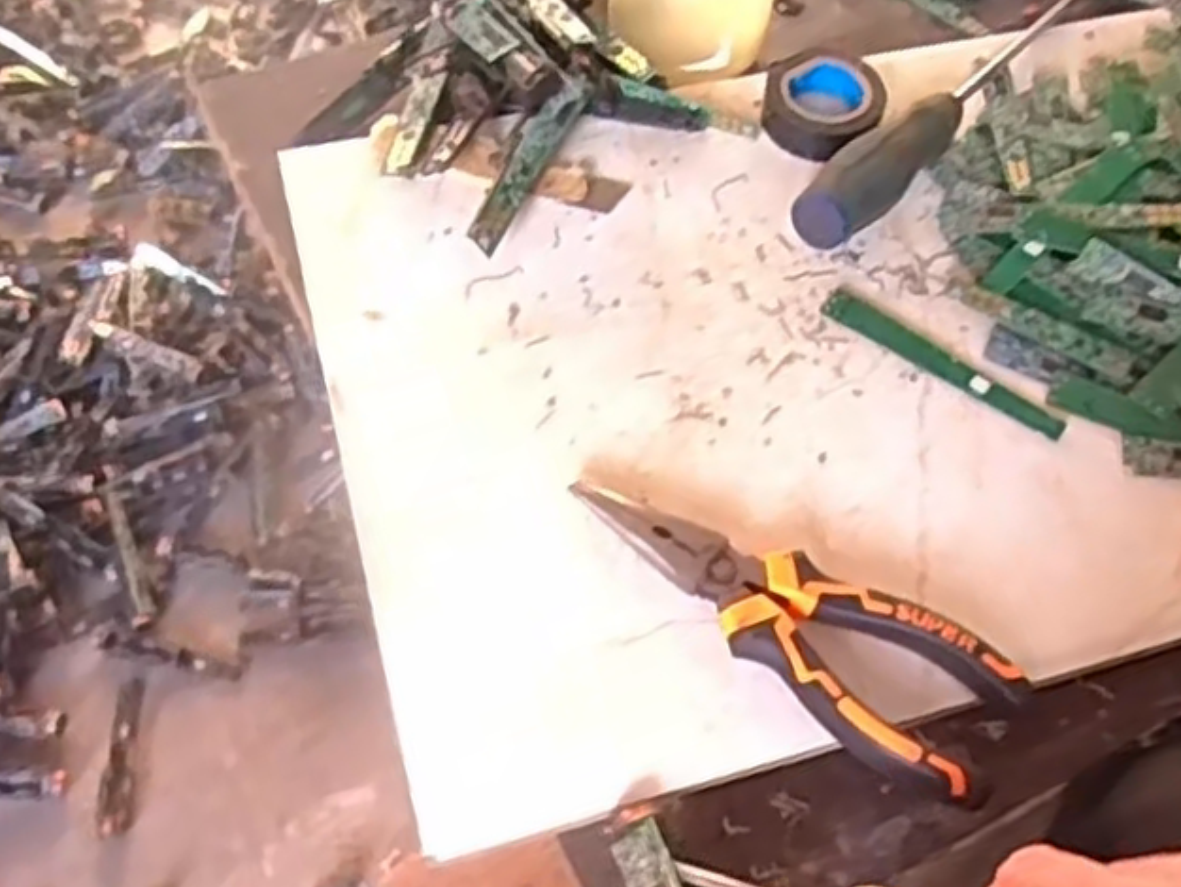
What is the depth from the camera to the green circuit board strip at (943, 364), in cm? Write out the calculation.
Edges: (827, 298), (1064, 431)
True span across the view ~ 10.5 cm
Apparent span = sqrt((1064 - 827)**2 + (431 - 298)**2) = 272 px
Focal length ~ 1190 px
Depth = focal length * true span / apparent span = 1190 * 10.5 / 272 = 45.9 cm
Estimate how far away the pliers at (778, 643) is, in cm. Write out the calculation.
Edges: (573, 490), (1030, 692)
True span across the view ~ 15.8 cm
Apparent span = sqrt((1030 - 573)**2 + (692 - 490)**2) = 500 px
Depth = focal length * true span / apparent span = 1190 * 15.8 / 500 = 37.6 cm
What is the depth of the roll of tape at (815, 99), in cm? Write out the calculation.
Edges: (761, 104), (886, 104)
True span across the view ~ 5.5 cm
Apparent span = 886 - 761 = 125 px
Depth = focal length * true span / apparent span = 1190 * 5.5 / 125 = 52.4 cm
